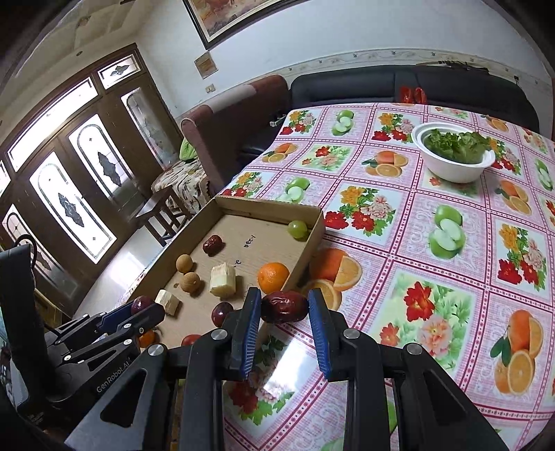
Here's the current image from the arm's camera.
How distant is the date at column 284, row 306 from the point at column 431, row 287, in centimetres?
about 15.8 cm

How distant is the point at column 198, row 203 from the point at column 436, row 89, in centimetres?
about 199.3 cm

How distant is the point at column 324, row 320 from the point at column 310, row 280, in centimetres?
about 14.8 cm

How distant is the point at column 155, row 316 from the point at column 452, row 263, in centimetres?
about 30.3 cm

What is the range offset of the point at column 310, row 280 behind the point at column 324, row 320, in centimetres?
about 14.7 cm

